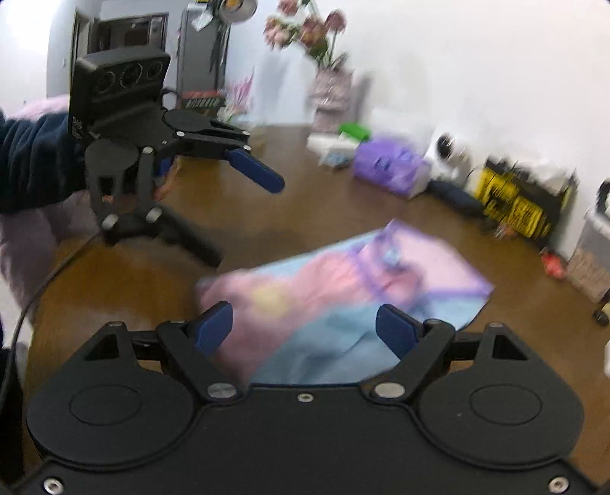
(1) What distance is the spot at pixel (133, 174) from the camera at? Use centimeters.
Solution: It's 16.8 cm away.
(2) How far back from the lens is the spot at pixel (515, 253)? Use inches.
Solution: About 15.2 in from the camera.
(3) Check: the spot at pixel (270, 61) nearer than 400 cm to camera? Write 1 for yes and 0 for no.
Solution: 1
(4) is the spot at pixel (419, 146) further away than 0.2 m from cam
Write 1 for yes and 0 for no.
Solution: 1
